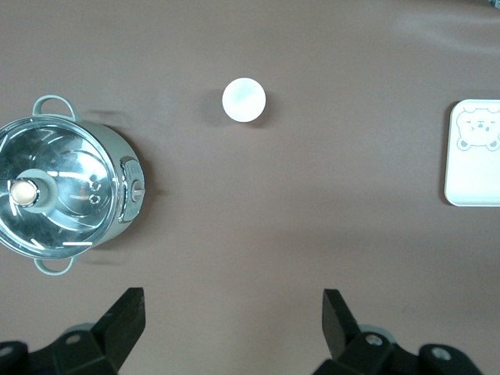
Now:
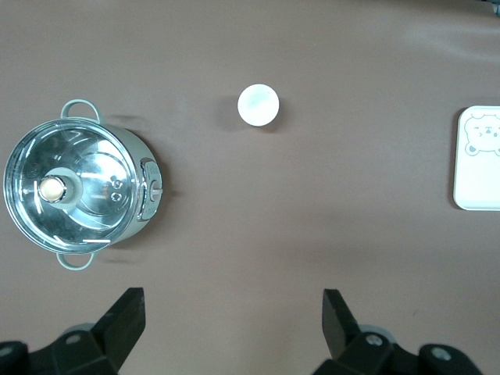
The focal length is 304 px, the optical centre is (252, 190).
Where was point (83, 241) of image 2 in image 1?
[63, 244]
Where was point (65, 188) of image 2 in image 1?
[38, 191]
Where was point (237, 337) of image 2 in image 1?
[226, 337]
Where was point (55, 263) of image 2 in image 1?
[33, 268]
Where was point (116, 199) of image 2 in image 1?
[94, 202]
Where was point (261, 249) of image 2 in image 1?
[249, 248]
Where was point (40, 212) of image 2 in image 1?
[15, 215]
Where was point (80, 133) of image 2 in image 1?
[53, 132]
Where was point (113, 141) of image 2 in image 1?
[90, 140]
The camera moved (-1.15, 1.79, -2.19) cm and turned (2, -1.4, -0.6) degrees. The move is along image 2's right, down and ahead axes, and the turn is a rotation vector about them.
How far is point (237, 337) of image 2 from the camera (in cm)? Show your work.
In image 1: (226, 337)
Lens distortion: small
Corrected for the turn = (226, 337) rotated by (-2, 1.4, 0.6) degrees = (231, 350)
Shift in y = 350 − 337 = 13 px
Pixels from centre = 350 − 190 = 160 px
Depth = (focal length × move down − pixels from centre × move ahead) ÷ shift = (304 × 1.79 − 160 × (-2.19)) ÷ 13 = (544.16 − (-350.4)) ÷ 13 = 894.56 ÷ 13 = 68.8 cm
